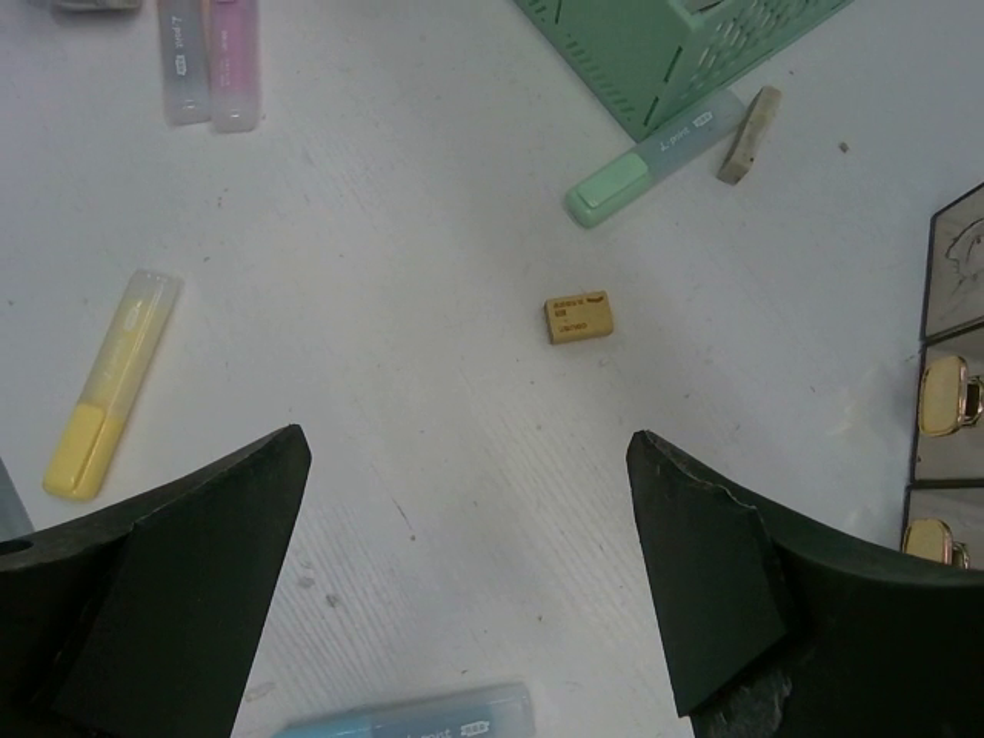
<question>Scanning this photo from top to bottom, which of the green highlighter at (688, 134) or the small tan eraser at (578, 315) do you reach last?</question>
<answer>the small tan eraser</answer>
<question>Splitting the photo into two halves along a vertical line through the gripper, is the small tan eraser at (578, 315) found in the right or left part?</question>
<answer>right</answer>
